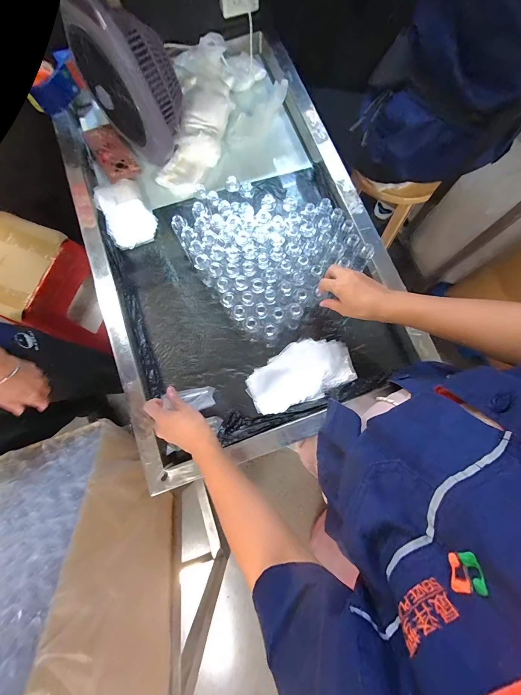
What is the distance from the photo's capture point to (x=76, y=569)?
42.6 centimetres

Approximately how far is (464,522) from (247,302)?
44.4 centimetres

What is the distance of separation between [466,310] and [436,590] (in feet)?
1.054

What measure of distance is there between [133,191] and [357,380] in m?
0.672

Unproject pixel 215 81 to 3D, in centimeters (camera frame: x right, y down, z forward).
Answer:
(-10.9, -63.6, 68.8)

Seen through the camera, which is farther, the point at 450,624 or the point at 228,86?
the point at 228,86

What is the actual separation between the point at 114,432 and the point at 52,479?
0.448 feet

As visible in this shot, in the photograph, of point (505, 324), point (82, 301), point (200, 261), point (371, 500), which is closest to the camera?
point (371, 500)

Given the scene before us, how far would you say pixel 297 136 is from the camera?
741 millimetres

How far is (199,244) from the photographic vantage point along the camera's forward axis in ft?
1.890

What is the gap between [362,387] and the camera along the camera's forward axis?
579 mm

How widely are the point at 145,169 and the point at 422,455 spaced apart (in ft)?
2.721

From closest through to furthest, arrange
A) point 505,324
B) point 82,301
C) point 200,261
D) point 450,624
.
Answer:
point 450,624 < point 505,324 < point 200,261 < point 82,301

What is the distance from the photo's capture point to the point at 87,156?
28.47 inches

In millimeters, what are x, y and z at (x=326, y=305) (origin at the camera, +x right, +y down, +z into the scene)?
(122, -77, 528)

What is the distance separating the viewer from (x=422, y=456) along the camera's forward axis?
0.784ft

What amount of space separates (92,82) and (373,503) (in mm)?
867

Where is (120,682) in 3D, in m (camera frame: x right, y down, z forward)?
(-0.199, 0.476, 0.408)

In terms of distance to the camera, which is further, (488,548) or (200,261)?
(200,261)

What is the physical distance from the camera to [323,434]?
463 mm

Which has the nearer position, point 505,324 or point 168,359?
point 505,324

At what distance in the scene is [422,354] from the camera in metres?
0.579

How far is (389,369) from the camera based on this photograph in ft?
1.952
